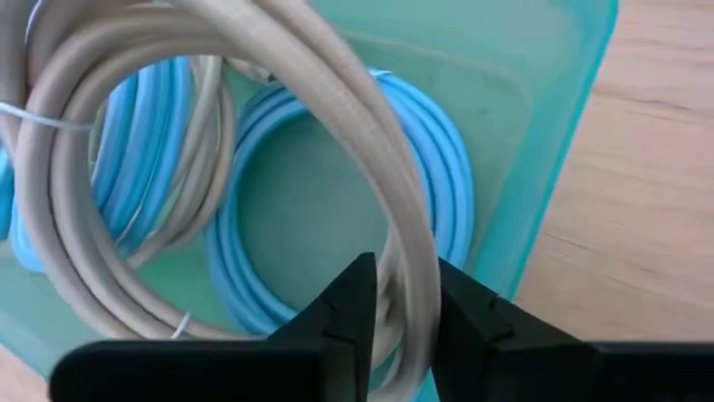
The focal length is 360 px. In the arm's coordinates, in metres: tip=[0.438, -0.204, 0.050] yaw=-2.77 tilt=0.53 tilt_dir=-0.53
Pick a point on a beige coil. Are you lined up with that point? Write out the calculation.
Beige coil: at (411, 268)
Where the gripper would land: (419, 253)
Gap right in the image ≈ 0.012 m (as if seen from straight overhead; perspective puts the point's pixel left of the landing spot)
Gap up in the image ≈ 0.004 m
Image right, in the arm's axes = (cos(yaw), sin(yaw)) = (cos(-2.77), sin(-2.77)) = (-0.932, -0.363)
Image up, in the arm's axes = (-sin(yaw), cos(yaw)) = (0.363, -0.932)
Move = gap right × image right + gap up × image up = 0.012 × (-0.932, -0.363) + 0.004 × (0.363, -0.932) = (-0.010, -0.008) m
Goal = tip + move = (0.438, -0.204) + (-0.010, -0.008) = (0.428, -0.212) m
Length of the move = √((-0.010)² + (-0.008)²) = 0.013 m
Lined up (within 0.02 m)? 0.013 < 0.02, so yes
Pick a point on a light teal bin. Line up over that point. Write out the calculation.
Light teal bin: at (558, 112)
Where the gripper would land: (419, 253)
Gap right in the image ≈ 0.052 m
Gap up in the image ≈ 0.055 m
Image right, in the arm's axes = (cos(yaw), sin(yaw)) = (cos(-2.77), sin(-2.77)) = (-0.932, -0.363)
Image up, in the arm's axes = (-sin(yaw), cos(yaw)) = (0.363, -0.932)
Move = gap right × image right + gap up × image up = 0.052 × (-0.932, -0.363) + 0.055 × (0.363, -0.932) = (-0.028, -0.070) m
Goal = tip + move = (0.438, -0.204) + (-0.028, -0.070) = (0.410, -0.274) m
Length of the move = √((-0.028)² + (-0.070)²) = 0.075 m
Already lined up (within 0.02 m)? 0.075 ≥ 0.02, so no
